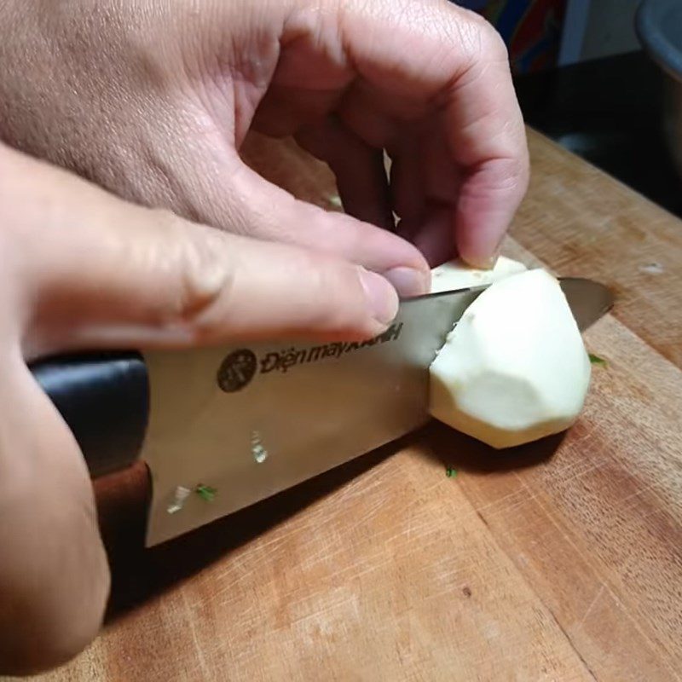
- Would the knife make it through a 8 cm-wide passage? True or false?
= true
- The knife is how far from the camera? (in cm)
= 35.5
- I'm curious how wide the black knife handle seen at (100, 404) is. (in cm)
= 2.2
